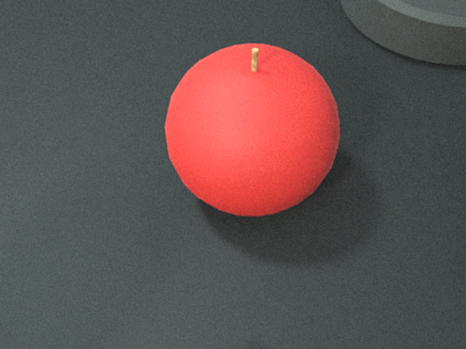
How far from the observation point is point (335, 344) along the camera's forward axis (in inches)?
9.43

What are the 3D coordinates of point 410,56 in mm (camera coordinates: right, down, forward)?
(107, -72, 348)

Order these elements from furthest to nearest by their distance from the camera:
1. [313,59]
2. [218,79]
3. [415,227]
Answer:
[313,59]
[415,227]
[218,79]

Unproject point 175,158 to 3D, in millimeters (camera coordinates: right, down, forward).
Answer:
(-25, -7, 249)

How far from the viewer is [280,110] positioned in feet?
0.75

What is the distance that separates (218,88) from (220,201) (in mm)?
49

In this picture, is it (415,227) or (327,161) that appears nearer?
(327,161)

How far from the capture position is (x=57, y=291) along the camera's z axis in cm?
25.5

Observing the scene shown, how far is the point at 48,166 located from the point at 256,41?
0.499 ft

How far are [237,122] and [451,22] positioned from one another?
168 millimetres

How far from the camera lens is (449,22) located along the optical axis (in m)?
0.32

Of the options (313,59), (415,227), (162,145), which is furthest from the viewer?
(313,59)

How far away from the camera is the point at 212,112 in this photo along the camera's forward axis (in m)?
0.23

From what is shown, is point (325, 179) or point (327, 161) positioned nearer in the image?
point (327, 161)

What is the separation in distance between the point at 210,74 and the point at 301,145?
0.05 meters

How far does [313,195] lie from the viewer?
0.29 metres

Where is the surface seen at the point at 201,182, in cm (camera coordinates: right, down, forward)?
(-1.3, 0.4, 24.4)

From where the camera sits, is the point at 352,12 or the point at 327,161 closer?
the point at 327,161

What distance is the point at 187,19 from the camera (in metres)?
0.38

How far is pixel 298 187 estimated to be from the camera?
243mm

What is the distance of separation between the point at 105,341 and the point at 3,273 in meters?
0.06

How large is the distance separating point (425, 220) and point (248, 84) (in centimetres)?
11.5

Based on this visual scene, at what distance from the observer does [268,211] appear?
25.3 centimetres
